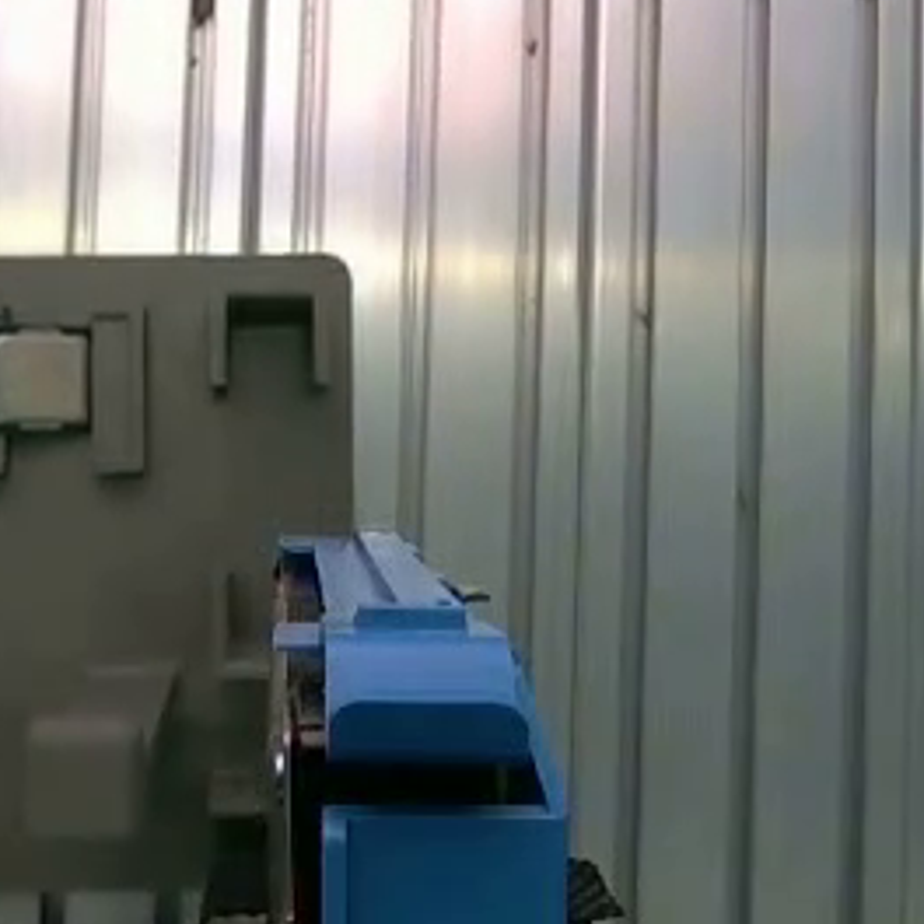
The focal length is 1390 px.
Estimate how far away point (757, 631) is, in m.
0.489
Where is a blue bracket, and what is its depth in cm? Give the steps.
Location: (439, 869)
Opposite edges: (323, 841), (564, 819)
Size in pixels = √((564 - 323)² + (841 - 819)²) = 242 px
Actual size ≈ 2.0 cm
Depth = focal length · actual size / size in pixels = 1390 · 2.0 / 242 = 11.5 cm
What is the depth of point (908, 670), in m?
0.490
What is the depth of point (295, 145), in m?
0.496
